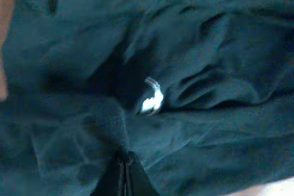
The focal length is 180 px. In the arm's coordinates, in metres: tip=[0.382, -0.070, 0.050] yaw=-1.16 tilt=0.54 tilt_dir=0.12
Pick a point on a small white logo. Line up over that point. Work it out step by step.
Small white logo: pixel (151, 101)
Going straight down, the gripper lands at: (114, 141)
Offset right in the image ≈ 0.028 m
Offset up in the image ≈ 0.035 m
Image right, in the arm's axes = (cos(yaw), sin(yaw)) = (cos(-1.16), sin(-1.16)) = (0.399, -0.917)
Image up, in the arm's axes = (-sin(yaw), cos(yaw)) = (0.917, 0.399)
Move = offset right × image right + offset up × image up = 0.028 × (0.399, -0.917) + 0.035 × (0.917, 0.399) = (0.043, -0.012) m
Goal = tip + move = (0.382, -0.070) + (0.043, -0.012) = (0.425, -0.082) m
Distance to move = √(0.043² + (-0.012)²) = 0.045 m
Lined up to begin with (within 0.02 m)? 0.045 ≥ 0.02, so no
